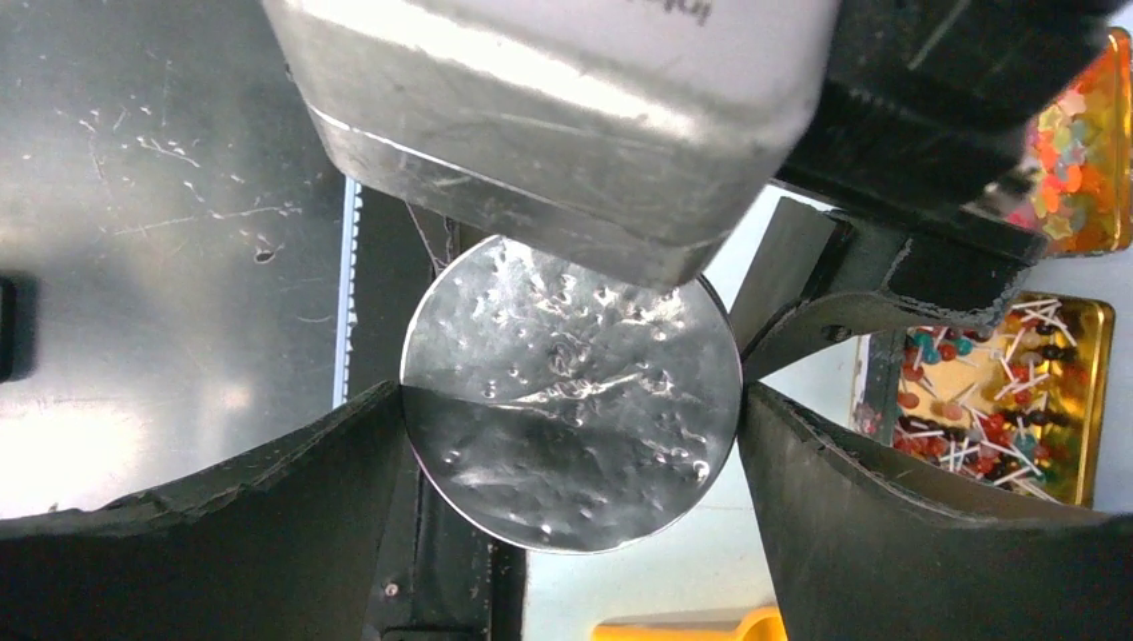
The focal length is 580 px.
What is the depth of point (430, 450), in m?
0.141
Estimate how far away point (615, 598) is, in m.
0.466
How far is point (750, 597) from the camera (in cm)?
47.4
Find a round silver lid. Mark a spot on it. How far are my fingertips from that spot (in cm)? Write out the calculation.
Where the fingertips would meet: at (568, 390), depth ≈ 14.9 cm
Round silver lid: at (572, 367), depth ≈ 13.8 cm
Forward = object depth − fingertip depth = 13.8 − 14.9 = -1.1 cm
Right of the fingertips ≈ 0.1 cm
Down from the fingertips ≈ -0.7 cm
Total distance = √(forward² + right² + down²) = √((-1.1)² + 0.1² + (-0.7)²) = 1.3 cm
